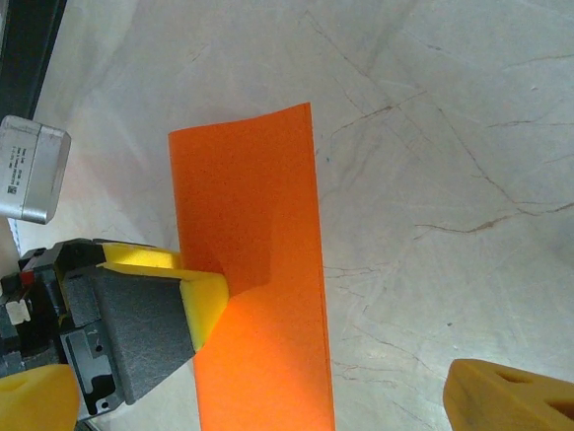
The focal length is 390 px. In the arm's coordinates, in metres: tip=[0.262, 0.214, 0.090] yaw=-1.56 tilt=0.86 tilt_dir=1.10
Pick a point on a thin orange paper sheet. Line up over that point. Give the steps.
Thin orange paper sheet: at (244, 175)
Where the gripper would land: (408, 313)
Error right in the picture ≈ -0.085 m
Error up in the picture ≈ 0.057 m
Picture right, in the arm's axes = (cos(yaw), sin(yaw)) = (cos(-1.56), sin(-1.56)) = (0.011, -1.000)
Picture up, in the arm's axes = (-sin(yaw), cos(yaw)) = (1.000, 0.011)
Move = error right × picture right + error up × picture up = -0.085 × (0.011, -1.000) + 0.057 × (1.000, 0.011) = (0.056, 0.086) m
New position = tip + move = (0.262, 0.214) + (0.056, 0.086) = (0.318, 0.300) m
Length of the move = √(0.056² + 0.086²) = 0.103 m
Lined up before moving (within 0.02 m)? 0.103 ≥ 0.02, so no
